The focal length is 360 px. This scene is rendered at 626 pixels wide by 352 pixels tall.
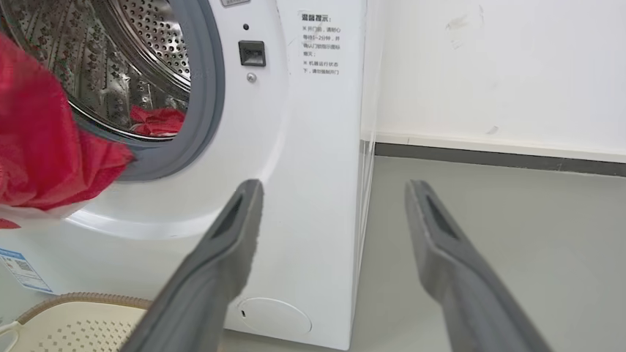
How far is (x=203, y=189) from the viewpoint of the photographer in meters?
0.438

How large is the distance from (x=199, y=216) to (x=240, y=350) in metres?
0.272

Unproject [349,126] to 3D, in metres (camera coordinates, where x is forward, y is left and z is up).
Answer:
(0.321, -0.033, 0.044)

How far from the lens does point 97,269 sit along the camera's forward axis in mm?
565

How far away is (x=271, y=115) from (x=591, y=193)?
89.4 cm

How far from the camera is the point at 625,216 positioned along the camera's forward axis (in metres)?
0.781

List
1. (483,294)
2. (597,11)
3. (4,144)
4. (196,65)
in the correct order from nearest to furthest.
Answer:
(483,294) → (4,144) → (196,65) → (597,11)

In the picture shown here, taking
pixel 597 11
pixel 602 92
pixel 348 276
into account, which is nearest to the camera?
pixel 348 276

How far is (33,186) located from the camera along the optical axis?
0.295 meters

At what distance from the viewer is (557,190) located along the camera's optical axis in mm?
871

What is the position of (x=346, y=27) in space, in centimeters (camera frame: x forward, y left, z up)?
(27.0, -2.6, 11.3)

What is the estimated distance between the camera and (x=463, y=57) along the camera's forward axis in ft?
2.696

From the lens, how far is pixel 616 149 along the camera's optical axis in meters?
0.857

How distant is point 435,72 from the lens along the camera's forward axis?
86.0 centimetres

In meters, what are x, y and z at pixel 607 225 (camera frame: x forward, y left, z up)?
(0.767, -0.660, -0.111)

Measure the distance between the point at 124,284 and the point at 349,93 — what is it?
0.491 m

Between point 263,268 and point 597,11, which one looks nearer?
point 263,268

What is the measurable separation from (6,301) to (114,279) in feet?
1.007

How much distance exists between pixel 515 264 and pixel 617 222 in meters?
0.300

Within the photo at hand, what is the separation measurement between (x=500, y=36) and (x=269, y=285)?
0.720 metres

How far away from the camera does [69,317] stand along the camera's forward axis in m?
0.526
